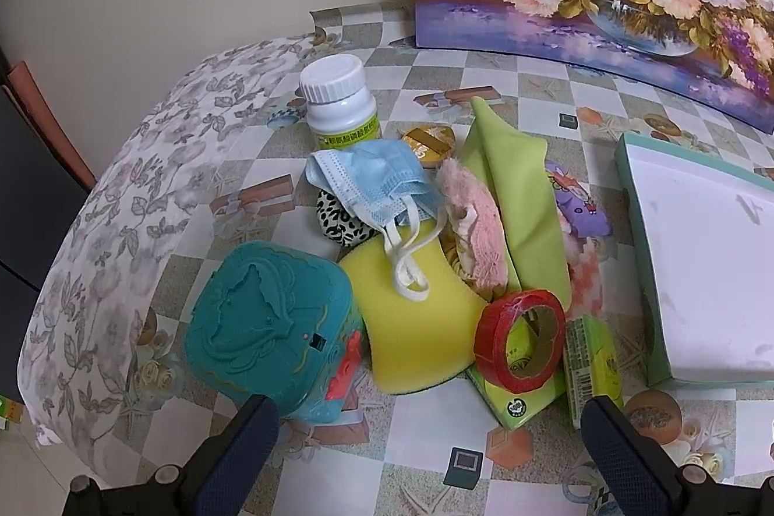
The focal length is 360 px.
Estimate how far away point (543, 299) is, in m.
0.181
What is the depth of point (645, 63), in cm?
34.4
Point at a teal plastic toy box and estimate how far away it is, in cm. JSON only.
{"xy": [269, 315], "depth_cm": 15.4}
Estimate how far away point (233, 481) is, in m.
0.072
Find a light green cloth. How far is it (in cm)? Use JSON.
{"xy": [520, 199], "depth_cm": 20.9}
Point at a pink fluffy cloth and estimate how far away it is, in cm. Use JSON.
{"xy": [481, 224], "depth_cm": 18.2}
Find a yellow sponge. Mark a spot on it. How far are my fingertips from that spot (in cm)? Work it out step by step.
Where the fingertips would meet: at (427, 388), depth ≈ 13.1 cm
Yellow sponge: at (415, 321), depth ≈ 19.1 cm
Ahead = object depth − fingertip depth = 19.1 − 13.1 = 6.0 cm
Right of the fingertips ≈ -0.6 cm
Down from the fingertips ≈ -2.1 cm
Straight-line distance = √(ahead² + right² + down²) = √(6.0² + (-0.6)² + (-2.1)²) = 6.4 cm
